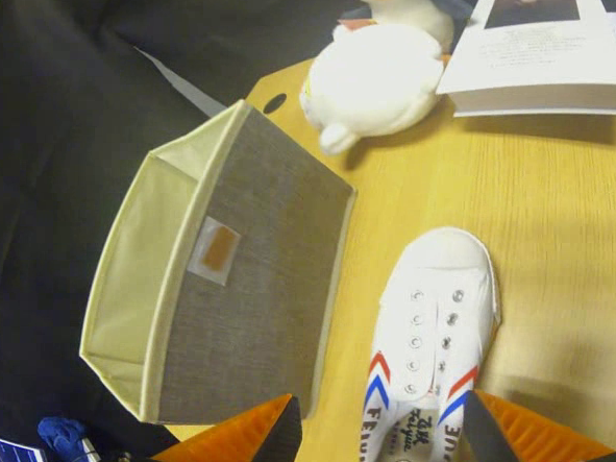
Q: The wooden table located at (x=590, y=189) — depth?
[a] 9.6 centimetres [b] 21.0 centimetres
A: b
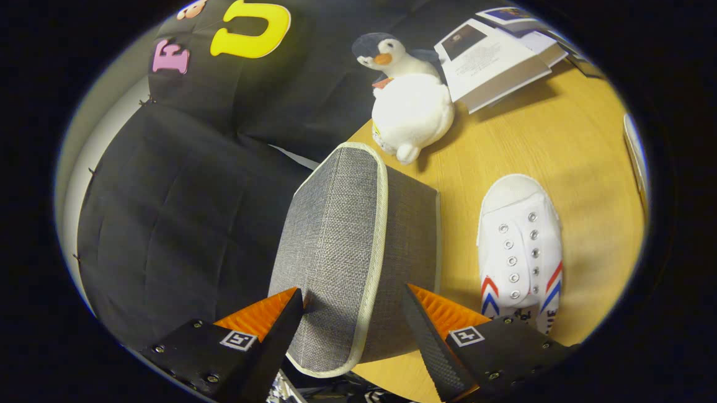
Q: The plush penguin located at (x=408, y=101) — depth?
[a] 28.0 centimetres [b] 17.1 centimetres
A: a
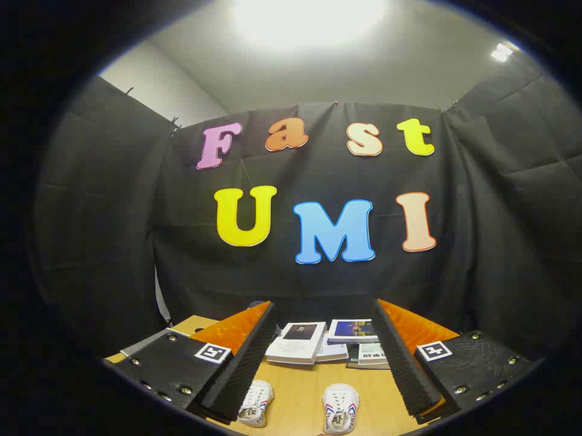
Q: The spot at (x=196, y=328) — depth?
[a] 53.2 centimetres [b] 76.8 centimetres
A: b
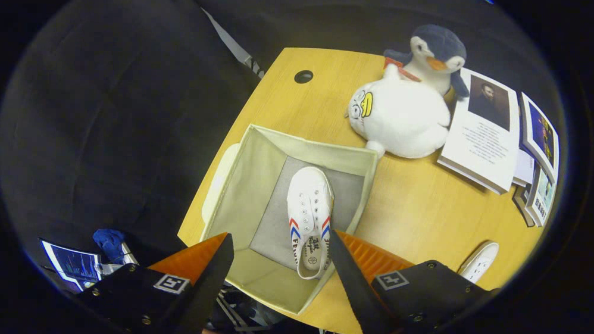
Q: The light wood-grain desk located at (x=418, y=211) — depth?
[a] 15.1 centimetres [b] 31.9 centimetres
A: b
